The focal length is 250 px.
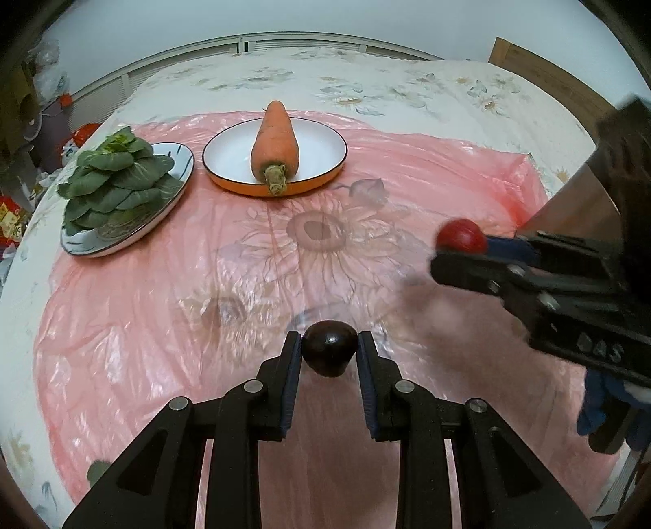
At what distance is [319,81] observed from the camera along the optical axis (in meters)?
0.484

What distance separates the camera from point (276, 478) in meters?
0.110

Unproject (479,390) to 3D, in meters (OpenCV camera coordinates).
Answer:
(0.117, 0.089, 0.150)

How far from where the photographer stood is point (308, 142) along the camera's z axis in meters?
0.292

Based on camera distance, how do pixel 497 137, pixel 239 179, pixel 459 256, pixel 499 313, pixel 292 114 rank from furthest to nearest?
pixel 497 137 → pixel 292 114 → pixel 239 179 → pixel 499 313 → pixel 459 256

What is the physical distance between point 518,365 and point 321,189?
0.260m

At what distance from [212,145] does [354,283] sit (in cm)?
23.9

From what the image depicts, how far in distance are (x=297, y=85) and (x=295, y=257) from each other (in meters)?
0.497

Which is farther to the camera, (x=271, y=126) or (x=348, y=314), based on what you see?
(x=271, y=126)

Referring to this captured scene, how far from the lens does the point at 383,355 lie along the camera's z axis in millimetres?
164

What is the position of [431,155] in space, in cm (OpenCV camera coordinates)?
(15.2, -17.3, 31.2)

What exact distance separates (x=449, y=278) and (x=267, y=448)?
0.462ft

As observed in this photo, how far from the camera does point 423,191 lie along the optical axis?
0.871 feet

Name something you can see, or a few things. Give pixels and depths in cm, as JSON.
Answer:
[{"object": "big carrot", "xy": [275, 143], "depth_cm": 21.3}, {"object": "pink plastic sheet", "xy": [163, 309], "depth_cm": 15.3}, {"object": "flower-patterned bed cover", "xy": [407, 86], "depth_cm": 58.8}, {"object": "orange-rimmed white plate", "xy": [322, 151], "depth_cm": 27.9}, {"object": "red fruit", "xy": [462, 236], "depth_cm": 11.8}]

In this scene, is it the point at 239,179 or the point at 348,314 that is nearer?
the point at 348,314

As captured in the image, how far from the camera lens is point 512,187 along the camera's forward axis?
28.7cm

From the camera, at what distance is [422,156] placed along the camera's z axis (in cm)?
30.8

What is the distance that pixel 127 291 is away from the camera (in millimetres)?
156
